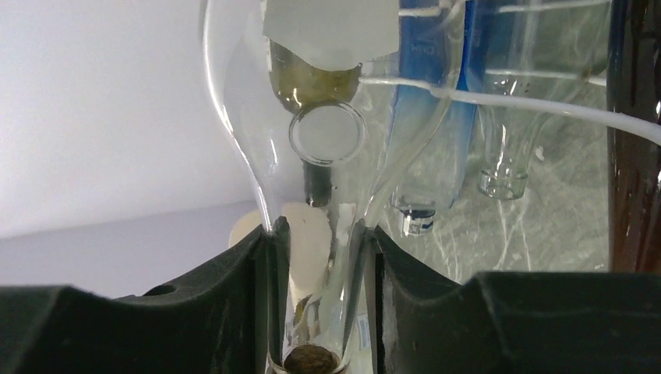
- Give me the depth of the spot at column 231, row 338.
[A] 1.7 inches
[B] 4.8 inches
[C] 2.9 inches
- C
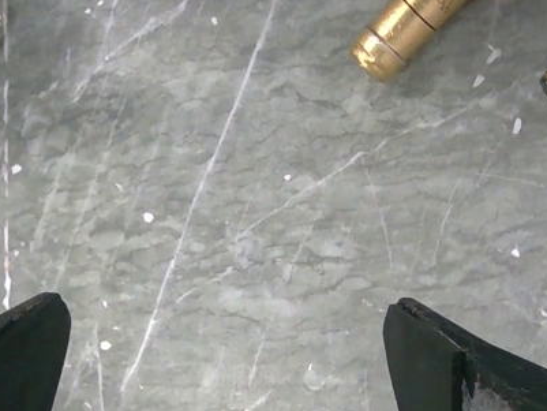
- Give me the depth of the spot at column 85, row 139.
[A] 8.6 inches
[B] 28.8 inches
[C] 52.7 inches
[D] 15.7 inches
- D
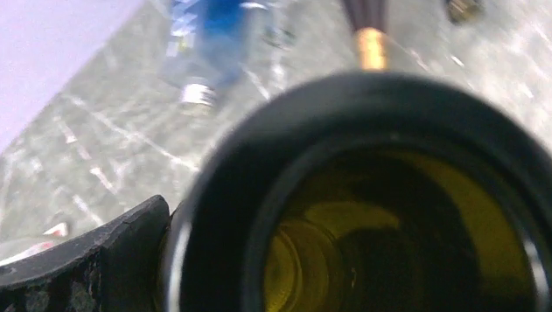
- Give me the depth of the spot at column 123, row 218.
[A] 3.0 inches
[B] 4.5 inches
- B
